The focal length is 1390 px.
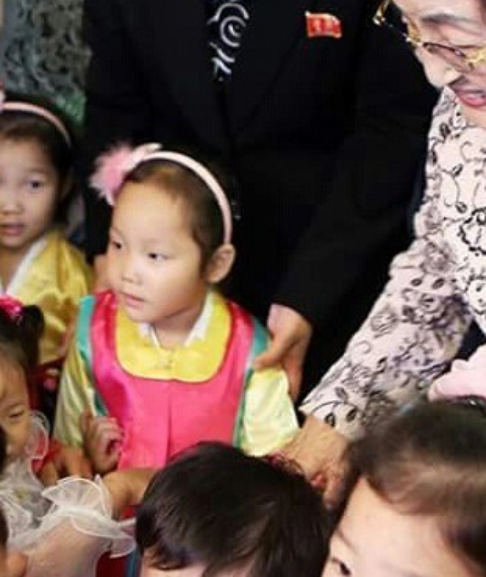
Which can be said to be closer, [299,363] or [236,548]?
[236,548]

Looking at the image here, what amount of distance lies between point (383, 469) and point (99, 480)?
865 millimetres

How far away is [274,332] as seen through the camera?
222 centimetres

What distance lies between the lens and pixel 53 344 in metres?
2.53

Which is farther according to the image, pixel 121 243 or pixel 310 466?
pixel 121 243

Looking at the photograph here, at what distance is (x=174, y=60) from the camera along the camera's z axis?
2236mm

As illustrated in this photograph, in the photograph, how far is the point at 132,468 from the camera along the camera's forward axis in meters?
2.21

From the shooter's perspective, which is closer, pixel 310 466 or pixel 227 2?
pixel 310 466

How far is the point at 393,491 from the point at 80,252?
1550mm

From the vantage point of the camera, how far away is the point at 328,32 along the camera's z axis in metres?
2.17

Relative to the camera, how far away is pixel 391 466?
4.07 ft

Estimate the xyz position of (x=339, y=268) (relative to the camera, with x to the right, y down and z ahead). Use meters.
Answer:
(0.15, -0.03, 2.17)

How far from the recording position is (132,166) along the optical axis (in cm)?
231

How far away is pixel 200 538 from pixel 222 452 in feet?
0.48

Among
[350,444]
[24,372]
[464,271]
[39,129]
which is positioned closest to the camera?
[350,444]

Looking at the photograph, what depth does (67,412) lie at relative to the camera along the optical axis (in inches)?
92.2

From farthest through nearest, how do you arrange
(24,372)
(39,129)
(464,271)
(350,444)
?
(39,129) → (24,372) → (464,271) → (350,444)

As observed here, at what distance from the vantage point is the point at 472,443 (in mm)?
1234

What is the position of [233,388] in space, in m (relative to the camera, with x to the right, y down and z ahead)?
(-0.02, 0.16, 2.27)

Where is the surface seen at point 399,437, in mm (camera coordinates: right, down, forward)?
(142, 135, 1262)

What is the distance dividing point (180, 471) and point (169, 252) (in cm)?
68

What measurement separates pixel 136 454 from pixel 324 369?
354 mm

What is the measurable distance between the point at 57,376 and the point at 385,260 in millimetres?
627
